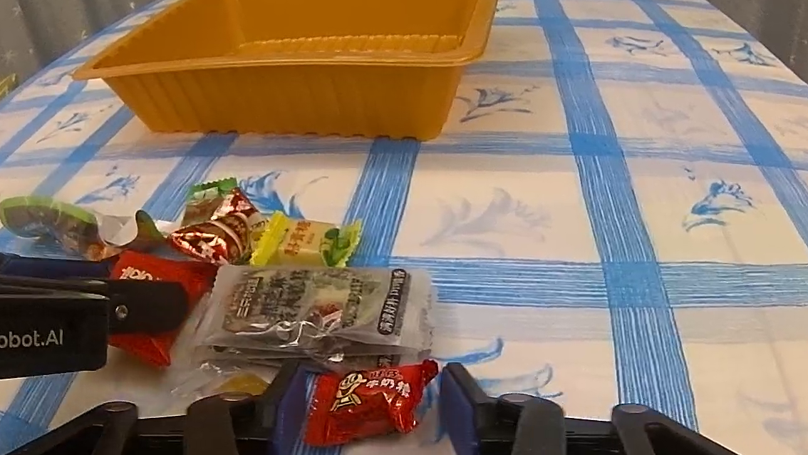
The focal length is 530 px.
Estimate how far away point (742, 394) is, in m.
0.15
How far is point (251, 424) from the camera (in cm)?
9.1
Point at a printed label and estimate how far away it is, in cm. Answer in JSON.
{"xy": [318, 307], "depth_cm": 18.1}
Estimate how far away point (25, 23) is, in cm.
92.8
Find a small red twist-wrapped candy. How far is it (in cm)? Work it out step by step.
Location: (368, 399)
Edges: (365, 369), (375, 438)
Apparent size = √((375 - 365)² + (438 - 369)²) = 70 px
True size ≈ 2.2 cm
Depth = focal length × true size / apparent size = 530 × 2.2 / 70 = 16.7 cm
